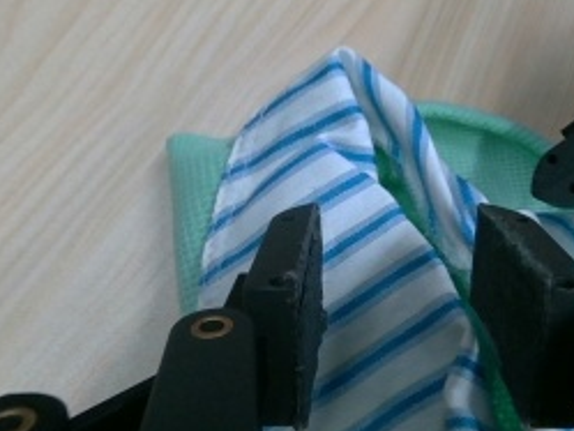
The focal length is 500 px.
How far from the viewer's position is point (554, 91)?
8.11 inches

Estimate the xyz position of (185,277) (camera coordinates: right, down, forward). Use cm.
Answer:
(-3.1, 1.9, 16.2)

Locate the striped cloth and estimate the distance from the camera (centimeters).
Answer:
(351, 224), 11.5 centimeters

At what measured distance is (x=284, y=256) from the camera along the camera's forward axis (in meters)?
0.080

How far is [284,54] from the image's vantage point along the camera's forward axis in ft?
0.681

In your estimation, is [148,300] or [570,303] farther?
[148,300]

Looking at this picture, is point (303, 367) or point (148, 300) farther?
point (148, 300)

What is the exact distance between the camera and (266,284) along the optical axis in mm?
74

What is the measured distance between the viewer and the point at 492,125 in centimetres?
18.2

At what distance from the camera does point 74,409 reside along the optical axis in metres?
0.152

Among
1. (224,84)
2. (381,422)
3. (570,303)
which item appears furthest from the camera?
(224,84)

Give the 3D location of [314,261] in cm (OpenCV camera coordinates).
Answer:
(0.5, 0.8, 9.0)

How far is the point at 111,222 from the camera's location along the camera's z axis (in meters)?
0.175

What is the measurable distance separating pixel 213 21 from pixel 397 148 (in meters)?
0.108

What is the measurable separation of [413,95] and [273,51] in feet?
0.199

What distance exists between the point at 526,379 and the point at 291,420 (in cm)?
3.7

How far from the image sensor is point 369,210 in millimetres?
114

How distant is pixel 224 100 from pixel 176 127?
0.070 ft
